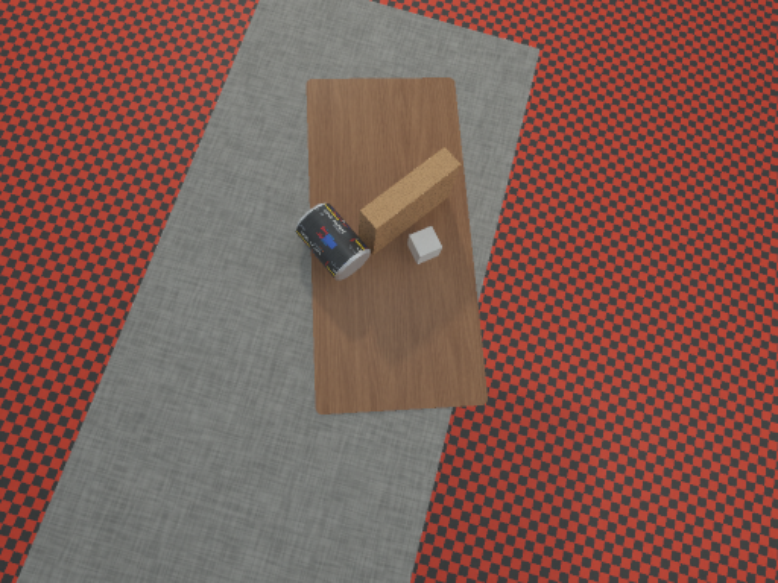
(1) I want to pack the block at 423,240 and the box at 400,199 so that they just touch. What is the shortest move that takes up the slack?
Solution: roughly 2.0 centimetres
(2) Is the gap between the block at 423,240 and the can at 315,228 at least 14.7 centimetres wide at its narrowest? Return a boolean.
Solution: false
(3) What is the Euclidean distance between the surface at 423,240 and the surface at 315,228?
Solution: roughly 17.8 centimetres
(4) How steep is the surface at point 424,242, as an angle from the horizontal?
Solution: roughly 1 deg
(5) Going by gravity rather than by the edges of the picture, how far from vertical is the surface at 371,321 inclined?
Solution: roughly 90 deg
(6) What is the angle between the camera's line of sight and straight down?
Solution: roughly 16 deg
